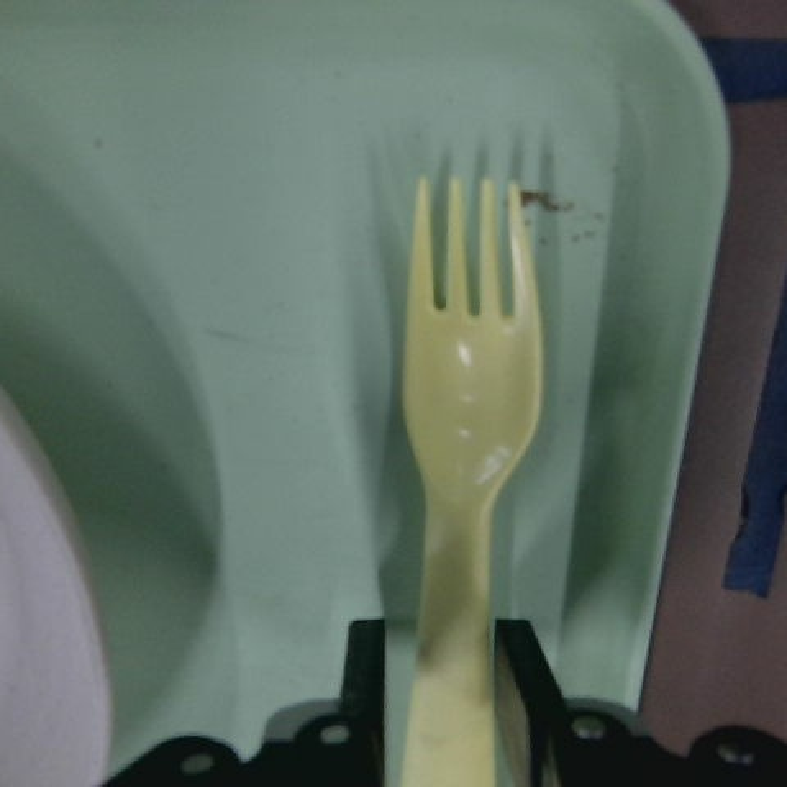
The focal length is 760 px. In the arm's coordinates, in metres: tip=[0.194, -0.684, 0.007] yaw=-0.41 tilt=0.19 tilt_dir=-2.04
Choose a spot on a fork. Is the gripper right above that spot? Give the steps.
Fork: at (473, 361)
Spot straight below the gripper: (441, 673)
Offset right in the picture ≈ 0.005 m
Offset up in the picture ≈ 0.070 m
Picture right, in the arm's axes = (cos(yaw), sin(yaw)) = (cos(-0.41), sin(-0.41)) = (0.917, -0.399)
Picture up, in the arm's axes = (-sin(yaw), cos(yaw)) = (0.399, 0.917)
Move = offset right × picture right + offset up × picture up = 0.005 × (0.917, -0.399) + 0.070 × (0.399, 0.917) = (0.033, 0.062) m
Goal = tip + move = (0.194, -0.684) + (0.033, 0.062) = (0.227, -0.622) m
Distance to move = √(0.033² + 0.062²) = 0.070 m
Lined up (within 0.02 m)? 0.070 ≥ 0.02, so no
